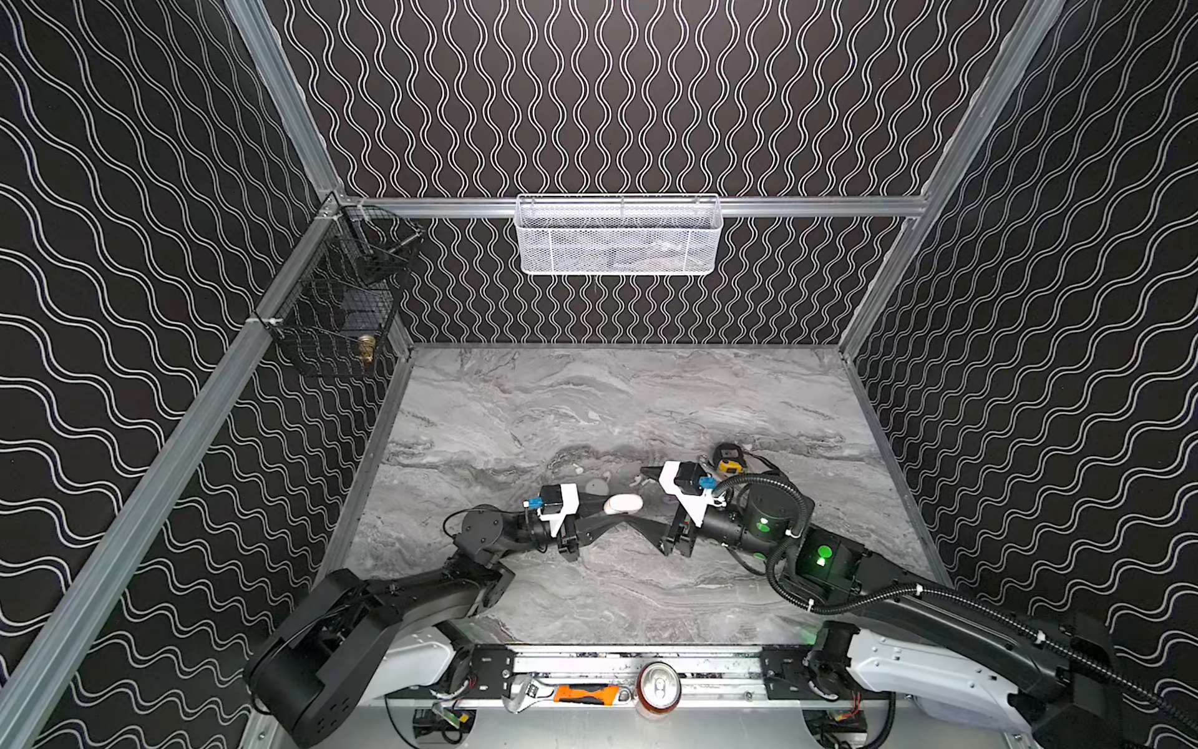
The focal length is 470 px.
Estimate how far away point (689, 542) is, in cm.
57.4
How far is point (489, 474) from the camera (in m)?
0.99
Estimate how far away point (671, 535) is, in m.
0.58
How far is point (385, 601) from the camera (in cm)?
47.7
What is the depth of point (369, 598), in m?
0.48
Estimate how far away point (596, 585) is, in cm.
85.1
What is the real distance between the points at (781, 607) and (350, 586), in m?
0.70
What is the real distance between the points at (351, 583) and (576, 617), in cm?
45.5
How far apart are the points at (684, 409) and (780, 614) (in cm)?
46.8
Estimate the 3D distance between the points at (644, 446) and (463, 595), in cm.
54.6
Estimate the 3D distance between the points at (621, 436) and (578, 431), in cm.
10.0
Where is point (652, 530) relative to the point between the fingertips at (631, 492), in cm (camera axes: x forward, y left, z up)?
-6.2, -2.2, -3.5
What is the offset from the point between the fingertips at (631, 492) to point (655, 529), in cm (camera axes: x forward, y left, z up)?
-6.4, -2.6, -3.4
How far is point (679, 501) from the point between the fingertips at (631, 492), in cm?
10.6
